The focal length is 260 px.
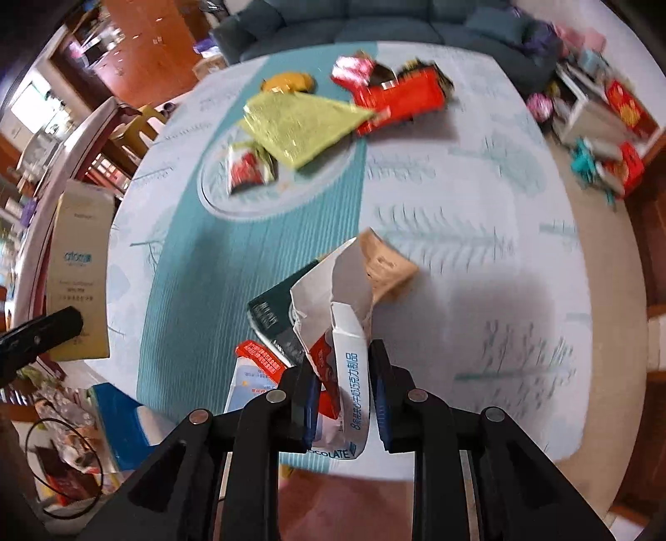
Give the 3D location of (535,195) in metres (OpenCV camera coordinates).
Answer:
(0.237, -0.112, 0.236)

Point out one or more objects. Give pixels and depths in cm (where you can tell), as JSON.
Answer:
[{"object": "dark green carton", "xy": [274, 322]}, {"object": "crushed white chocolate box", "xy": [347, 354], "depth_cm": 9.3}, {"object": "gold box", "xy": [79, 271]}, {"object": "brown carton", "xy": [384, 268], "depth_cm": 22.4}]

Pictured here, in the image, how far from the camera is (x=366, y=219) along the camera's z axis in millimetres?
250

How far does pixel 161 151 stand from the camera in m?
0.339

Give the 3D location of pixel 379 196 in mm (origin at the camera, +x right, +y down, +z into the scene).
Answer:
(38, -94, 256)

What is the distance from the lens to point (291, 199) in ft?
0.876

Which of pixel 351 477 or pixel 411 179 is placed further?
pixel 411 179

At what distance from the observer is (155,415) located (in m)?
0.221

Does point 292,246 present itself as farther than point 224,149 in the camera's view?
No

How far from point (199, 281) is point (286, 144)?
0.621 feet

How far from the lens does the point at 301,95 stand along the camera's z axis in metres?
0.281

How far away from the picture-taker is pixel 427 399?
7.6cm

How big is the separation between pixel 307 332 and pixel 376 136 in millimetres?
278

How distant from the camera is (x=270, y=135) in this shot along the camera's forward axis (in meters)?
0.274

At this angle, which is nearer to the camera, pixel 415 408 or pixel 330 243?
pixel 415 408

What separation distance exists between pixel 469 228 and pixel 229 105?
0.446m

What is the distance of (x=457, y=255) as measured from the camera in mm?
230

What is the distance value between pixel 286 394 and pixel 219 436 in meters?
0.028
